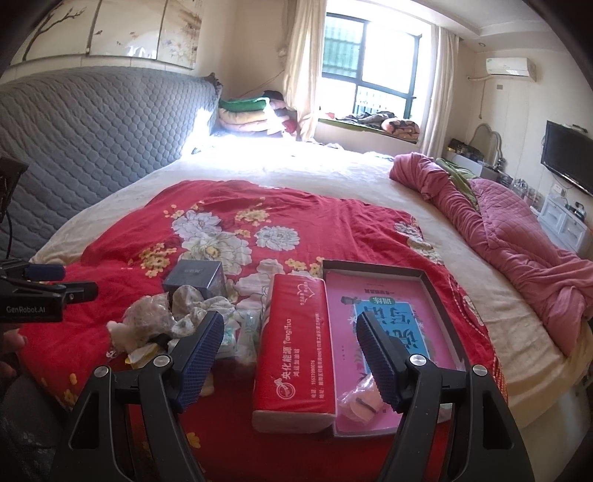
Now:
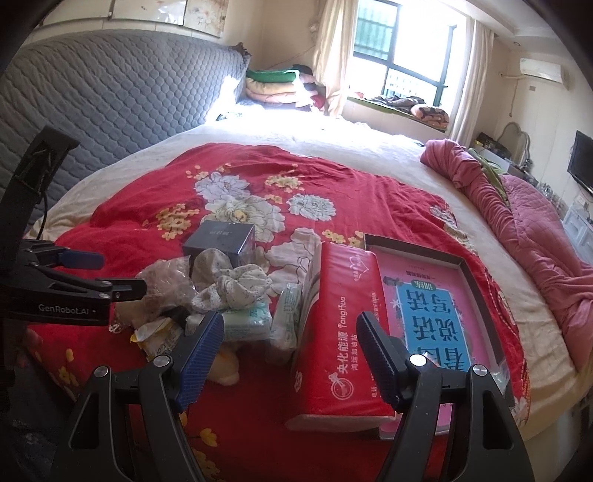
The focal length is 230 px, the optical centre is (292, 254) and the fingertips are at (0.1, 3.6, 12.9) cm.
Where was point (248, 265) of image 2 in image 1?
[216, 297]
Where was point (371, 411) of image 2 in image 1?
[311, 408]
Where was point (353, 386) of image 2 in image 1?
[294, 388]
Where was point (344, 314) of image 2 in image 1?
[289, 333]
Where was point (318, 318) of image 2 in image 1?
[267, 337]
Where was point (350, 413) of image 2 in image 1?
[292, 409]
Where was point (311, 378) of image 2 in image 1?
[260, 383]
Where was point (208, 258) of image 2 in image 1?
[183, 293]
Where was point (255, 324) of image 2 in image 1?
[222, 345]
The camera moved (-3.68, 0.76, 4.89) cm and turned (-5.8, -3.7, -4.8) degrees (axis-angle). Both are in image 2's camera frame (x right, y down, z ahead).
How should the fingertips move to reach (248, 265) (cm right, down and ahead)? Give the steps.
Match in image 1: (216, 297)
Lens distortion: too large to triangulate
Depth by eye ≈ 24.5 cm
Right of the camera = (x − centre x) × depth ÷ focal length = (248 − 292) × 24.5 ÷ 230 = -4.7 cm
Down from the camera = (y − centre y) × depth ÷ focal length = (265 − 254) × 24.5 ÷ 230 = 1.2 cm
Offset = (right, down, depth) − fingertips = (-4.7, 1.2, 24.5) − (0.1, 3.6, 12.9) = (-4.8, -2.4, 11.6) cm
Between the fingers? no
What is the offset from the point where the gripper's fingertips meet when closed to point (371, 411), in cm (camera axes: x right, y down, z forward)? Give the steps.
Match in image 1: (311, 408)
Lens distortion: too large to triangulate
Depth by eye ≈ 12.1 cm
Right of the camera ≈ 5.3 cm
Down from the camera ≈ 10.6 cm
Offset = (right, down, depth) − fingertips = (5.3, 10.6, 12.1) − (0.1, 3.6, 12.9) = (5.2, 7.0, -0.8) cm
Between the fingers? no
